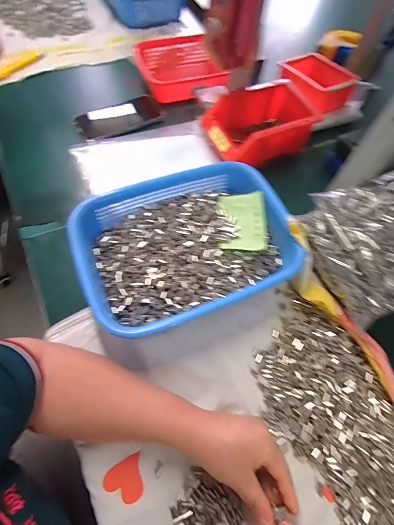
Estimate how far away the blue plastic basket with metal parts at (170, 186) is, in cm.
40.8
